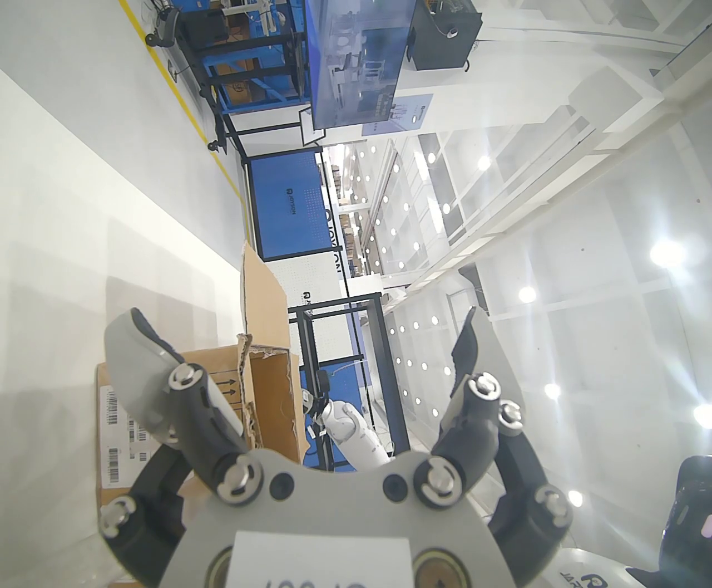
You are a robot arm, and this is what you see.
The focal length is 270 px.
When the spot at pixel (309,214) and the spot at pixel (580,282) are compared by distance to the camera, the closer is the spot at pixel (309,214).
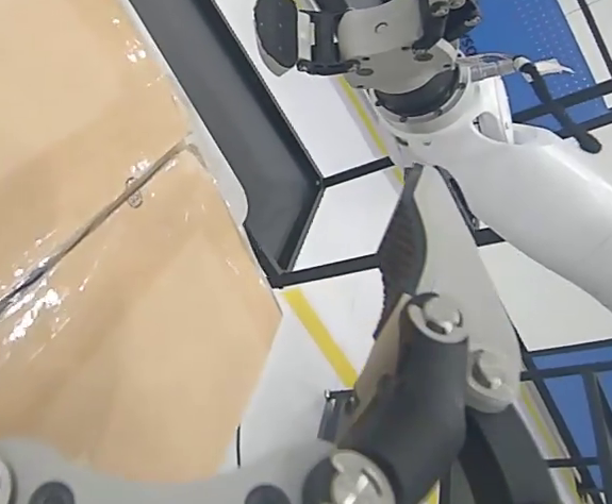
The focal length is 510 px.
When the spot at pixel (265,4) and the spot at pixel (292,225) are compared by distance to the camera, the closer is the spot at pixel (265,4).
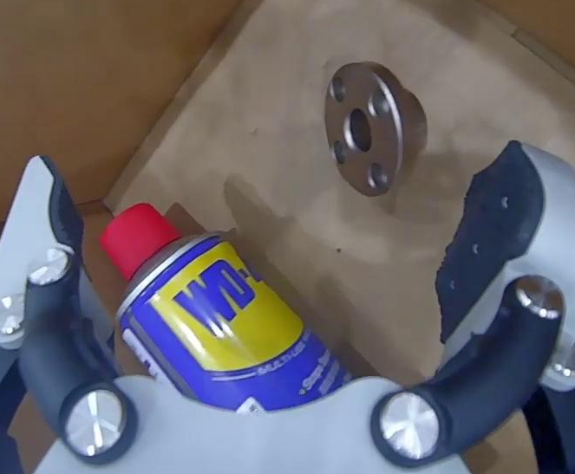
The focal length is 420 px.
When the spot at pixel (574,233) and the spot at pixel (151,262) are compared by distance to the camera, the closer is the spot at pixel (574,233).
